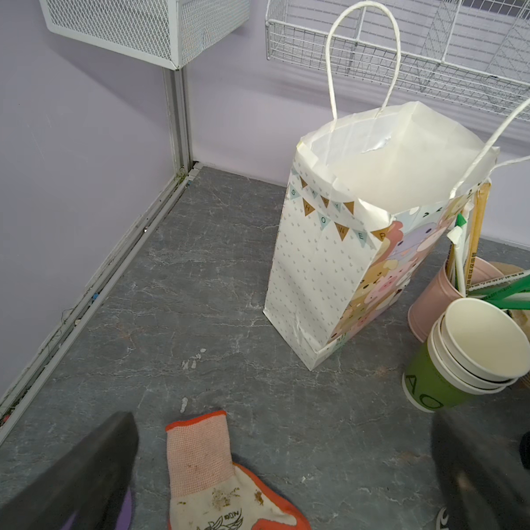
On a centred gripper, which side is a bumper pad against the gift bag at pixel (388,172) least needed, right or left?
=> left
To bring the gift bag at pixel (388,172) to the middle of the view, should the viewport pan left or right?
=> right
